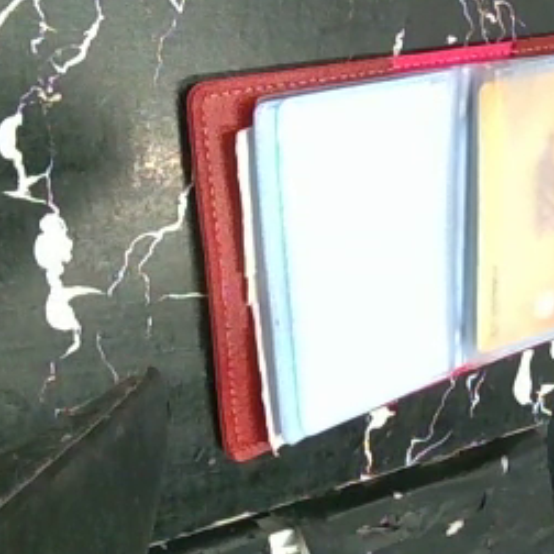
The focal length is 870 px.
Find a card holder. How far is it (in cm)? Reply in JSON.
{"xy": [431, 205], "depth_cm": 24.2}
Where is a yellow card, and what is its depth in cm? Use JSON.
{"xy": [548, 128], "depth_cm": 25.8}
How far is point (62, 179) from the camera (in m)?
0.192
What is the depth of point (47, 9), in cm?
17.9
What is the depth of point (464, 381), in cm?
29.0
